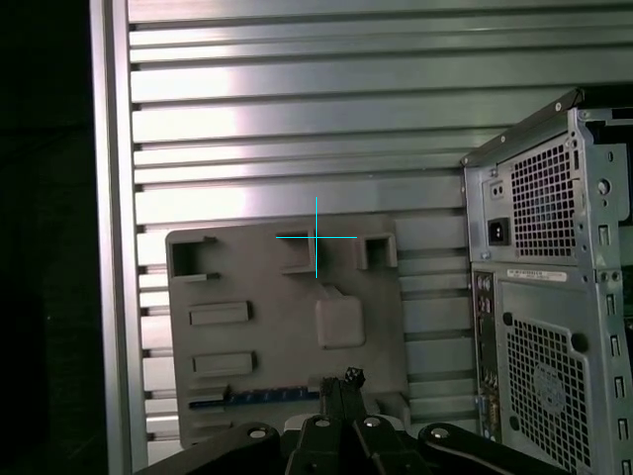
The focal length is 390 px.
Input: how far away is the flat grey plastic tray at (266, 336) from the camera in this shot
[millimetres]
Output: 368
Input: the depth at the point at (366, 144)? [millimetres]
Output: 384
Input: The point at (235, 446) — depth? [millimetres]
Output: 101
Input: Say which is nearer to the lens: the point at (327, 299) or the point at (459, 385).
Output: point at (327, 299)
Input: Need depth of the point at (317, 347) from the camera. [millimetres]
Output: 369
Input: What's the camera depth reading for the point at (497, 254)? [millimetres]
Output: 346
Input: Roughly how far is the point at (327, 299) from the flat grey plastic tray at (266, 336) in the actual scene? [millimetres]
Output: 153
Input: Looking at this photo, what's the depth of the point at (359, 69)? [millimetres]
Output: 385
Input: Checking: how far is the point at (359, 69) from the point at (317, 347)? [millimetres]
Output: 274
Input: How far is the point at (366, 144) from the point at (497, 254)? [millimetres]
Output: 159
